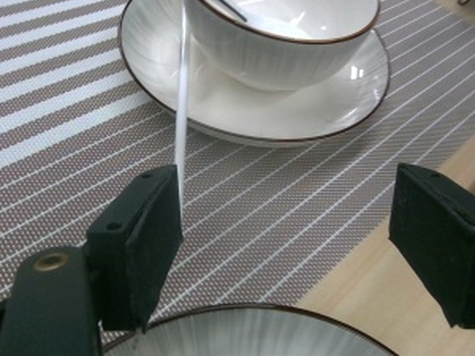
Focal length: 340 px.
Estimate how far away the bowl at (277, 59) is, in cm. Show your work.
Real size ≈ 9.4 cm
Edge pixels: (193, 33), (368, 33)
Apparent size = 368 - 193 = 175 px
Depth = focal length × real size / apparent size = 340 × 9.4 / 175 = 18.3 cm
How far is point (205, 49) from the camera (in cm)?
19.8
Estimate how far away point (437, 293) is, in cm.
8.0
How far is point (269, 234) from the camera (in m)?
0.188
